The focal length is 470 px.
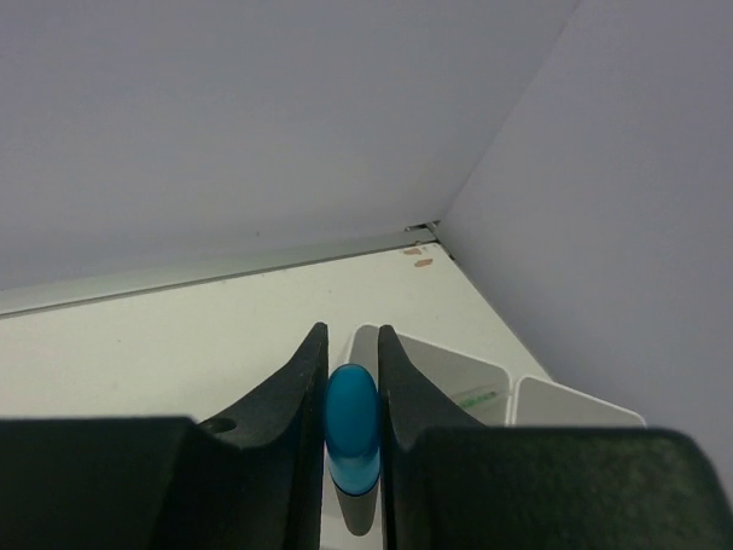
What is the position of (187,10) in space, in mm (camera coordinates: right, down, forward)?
(-103, -153, 274)

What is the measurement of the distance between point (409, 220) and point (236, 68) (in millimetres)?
320

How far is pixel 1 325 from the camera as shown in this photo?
0.31 metres

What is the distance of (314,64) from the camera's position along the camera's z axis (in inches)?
13.74

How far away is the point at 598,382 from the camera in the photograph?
0.49 metres

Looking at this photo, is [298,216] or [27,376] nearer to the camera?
[27,376]

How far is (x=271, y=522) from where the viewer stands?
2.26 inches

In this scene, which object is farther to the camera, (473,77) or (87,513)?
(473,77)

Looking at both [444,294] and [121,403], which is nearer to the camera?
[121,403]

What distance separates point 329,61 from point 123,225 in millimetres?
199

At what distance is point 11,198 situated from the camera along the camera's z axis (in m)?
0.30

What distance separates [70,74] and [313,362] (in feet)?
0.83

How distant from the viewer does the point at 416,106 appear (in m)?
0.44

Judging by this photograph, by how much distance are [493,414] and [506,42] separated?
0.36 m

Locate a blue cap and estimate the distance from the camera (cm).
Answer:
(349, 424), 10.8 cm

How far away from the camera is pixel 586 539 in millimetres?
29

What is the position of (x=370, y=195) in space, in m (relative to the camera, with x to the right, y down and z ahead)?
(0.004, -0.086, 0.509)

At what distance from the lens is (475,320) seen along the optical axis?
50.1 centimetres
